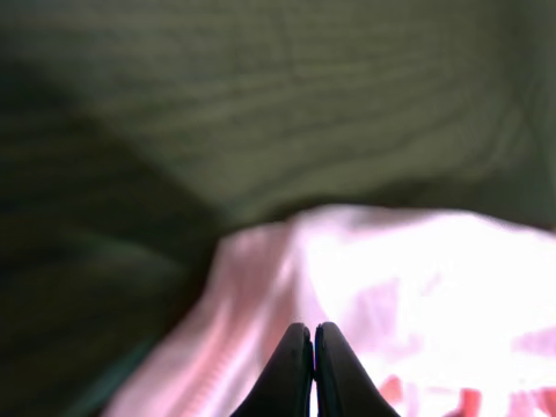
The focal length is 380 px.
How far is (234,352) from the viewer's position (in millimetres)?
110

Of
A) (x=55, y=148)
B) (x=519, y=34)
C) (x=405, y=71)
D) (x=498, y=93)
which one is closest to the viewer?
(x=55, y=148)

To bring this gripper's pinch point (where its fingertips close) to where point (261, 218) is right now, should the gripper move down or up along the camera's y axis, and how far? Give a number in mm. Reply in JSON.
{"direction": "up", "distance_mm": 31}

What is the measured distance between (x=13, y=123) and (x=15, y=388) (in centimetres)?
5.7

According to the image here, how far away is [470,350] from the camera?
0.17m

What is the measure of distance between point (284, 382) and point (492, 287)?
5.95 inches

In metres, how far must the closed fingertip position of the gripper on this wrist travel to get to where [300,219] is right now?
0.05

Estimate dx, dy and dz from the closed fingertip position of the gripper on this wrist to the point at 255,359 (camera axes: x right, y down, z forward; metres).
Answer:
(-0.015, 0.011, 0.018)

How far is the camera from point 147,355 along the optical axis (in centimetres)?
10.1

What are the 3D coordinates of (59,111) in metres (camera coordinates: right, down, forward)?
(-0.051, -0.023, 0.092)

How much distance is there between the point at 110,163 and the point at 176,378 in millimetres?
58

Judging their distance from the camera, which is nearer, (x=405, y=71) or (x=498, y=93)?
(x=405, y=71)

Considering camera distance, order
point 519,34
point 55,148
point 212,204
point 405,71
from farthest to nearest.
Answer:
point 519,34
point 405,71
point 212,204
point 55,148

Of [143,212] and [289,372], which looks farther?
[143,212]

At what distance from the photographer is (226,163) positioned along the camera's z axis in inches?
4.68

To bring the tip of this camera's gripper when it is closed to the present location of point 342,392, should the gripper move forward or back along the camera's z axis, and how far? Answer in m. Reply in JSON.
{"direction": "back", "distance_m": 0.036}

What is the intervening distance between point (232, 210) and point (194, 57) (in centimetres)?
4.7

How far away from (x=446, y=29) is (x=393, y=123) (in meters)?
0.09

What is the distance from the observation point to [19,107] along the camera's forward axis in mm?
88

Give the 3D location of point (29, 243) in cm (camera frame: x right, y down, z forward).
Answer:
(-5.4, 0.8, 8.8)

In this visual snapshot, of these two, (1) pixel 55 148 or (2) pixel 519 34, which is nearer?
(1) pixel 55 148

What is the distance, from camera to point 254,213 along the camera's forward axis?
124 mm

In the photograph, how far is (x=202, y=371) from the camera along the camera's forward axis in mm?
104

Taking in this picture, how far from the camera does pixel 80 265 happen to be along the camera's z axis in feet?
0.31

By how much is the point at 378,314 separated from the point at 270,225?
6.0cm

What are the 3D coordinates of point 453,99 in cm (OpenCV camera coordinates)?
(10.4, -6.5, 21.4)

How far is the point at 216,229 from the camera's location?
0.379 feet
